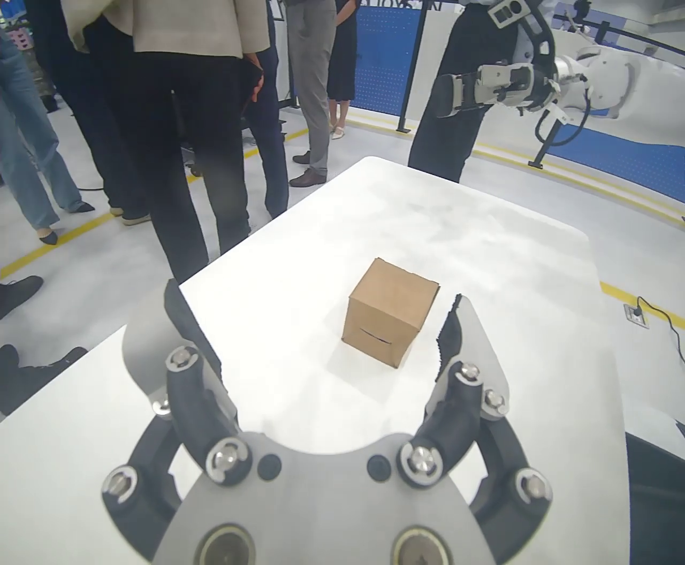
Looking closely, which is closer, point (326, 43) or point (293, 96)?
point (326, 43)

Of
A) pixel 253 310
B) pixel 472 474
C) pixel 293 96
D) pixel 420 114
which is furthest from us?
pixel 293 96

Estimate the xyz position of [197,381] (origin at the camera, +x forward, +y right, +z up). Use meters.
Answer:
(0.075, -0.039, -0.028)

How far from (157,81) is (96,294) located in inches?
38.69

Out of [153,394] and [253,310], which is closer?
[153,394]

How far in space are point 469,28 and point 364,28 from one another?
2.443 m

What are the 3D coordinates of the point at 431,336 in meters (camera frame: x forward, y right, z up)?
(0.347, 0.142, -0.067)

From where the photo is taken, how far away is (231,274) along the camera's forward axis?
38.8cm

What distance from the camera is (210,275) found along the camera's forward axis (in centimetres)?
38.4

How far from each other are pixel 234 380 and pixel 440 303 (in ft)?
1.007

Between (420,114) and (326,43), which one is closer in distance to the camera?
(326,43)

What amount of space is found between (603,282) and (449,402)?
201.4cm

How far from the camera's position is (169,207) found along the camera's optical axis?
78.9cm

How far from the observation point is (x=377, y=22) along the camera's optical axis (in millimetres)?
2339

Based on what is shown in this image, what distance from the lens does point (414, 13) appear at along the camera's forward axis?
7.040 feet

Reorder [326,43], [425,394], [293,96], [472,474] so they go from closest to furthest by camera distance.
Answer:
1. [472,474]
2. [425,394]
3. [326,43]
4. [293,96]

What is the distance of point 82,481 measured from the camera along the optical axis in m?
0.200

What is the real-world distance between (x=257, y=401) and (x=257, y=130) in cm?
128.0

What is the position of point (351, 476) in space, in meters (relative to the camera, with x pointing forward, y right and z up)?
(0.055, 0.005, -0.042)

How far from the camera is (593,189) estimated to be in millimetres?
2170

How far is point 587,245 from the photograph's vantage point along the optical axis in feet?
1.781

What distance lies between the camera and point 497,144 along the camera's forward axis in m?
2.663

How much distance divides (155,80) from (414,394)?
85.8cm
